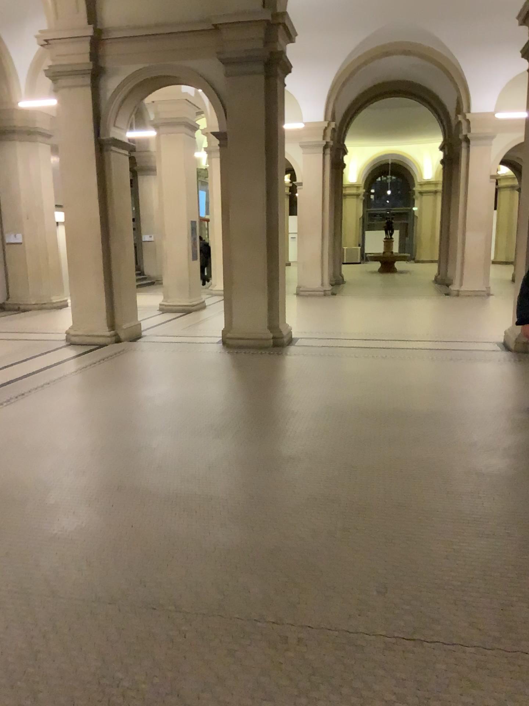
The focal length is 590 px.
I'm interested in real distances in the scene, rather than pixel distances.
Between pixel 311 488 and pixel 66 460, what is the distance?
1874mm

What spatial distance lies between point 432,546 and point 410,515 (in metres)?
0.35

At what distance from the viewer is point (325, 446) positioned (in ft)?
15.2

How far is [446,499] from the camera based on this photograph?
369cm

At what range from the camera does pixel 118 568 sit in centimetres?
297

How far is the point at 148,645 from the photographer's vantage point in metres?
2.41

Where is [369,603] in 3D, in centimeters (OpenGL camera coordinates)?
(48, -117, -266)

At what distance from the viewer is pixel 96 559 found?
10.0 feet

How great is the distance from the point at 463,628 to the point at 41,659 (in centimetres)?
174

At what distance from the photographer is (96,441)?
189 inches

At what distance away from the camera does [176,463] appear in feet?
14.2

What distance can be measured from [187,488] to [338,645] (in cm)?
175

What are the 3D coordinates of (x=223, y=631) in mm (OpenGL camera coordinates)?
(-171, -1214, -2488)

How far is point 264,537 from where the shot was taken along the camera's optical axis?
3.26 metres

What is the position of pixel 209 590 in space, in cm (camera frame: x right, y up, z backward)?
(-26, -116, -278)

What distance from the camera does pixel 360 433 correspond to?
4.89 m
